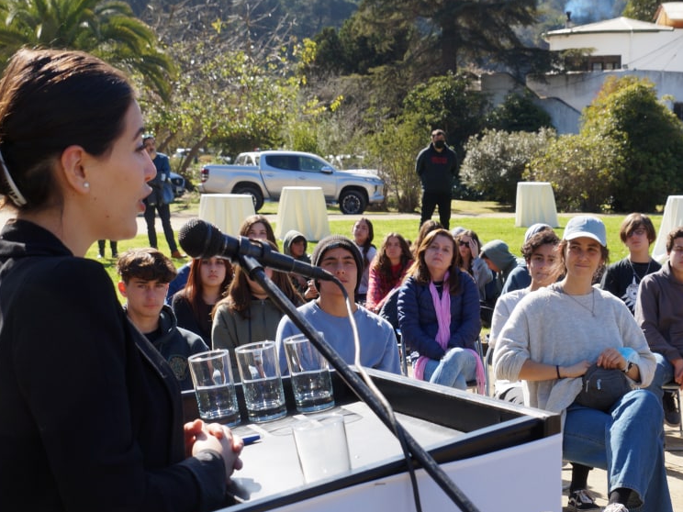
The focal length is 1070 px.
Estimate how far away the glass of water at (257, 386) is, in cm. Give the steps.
Edge pixels: (254, 342), (268, 421)
Actual size ≈ 19.9 cm
Size in pixels = sqrt((268 - 254)^2 + (421 - 342)^2) = 80 px
Distance from the camera = focal length * actual size / size in pixels = 1070 * 19.9 / 80 = 266.2 cm
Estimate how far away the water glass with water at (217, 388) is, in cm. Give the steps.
Edge pixels: (215, 350), (229, 427)
Actual size ≈ 19.0 cm
Size in pixels = sqrt((229 - 215)^2 + (427 - 350)^2) = 78 px
Distance from the camera = focal length * actual size / size in pixels = 1070 * 19.0 / 78 = 260.6 cm
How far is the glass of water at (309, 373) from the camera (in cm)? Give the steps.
Edge pixels: (301, 334), (318, 411)
Actual size ≈ 19.9 cm
Size in pixels = sqrt((318 - 301)^2 + (411 - 334)^2) = 79 px
Distance from the camera = focal length * actual size / size in pixels = 1070 * 19.9 / 79 = 269.5 cm
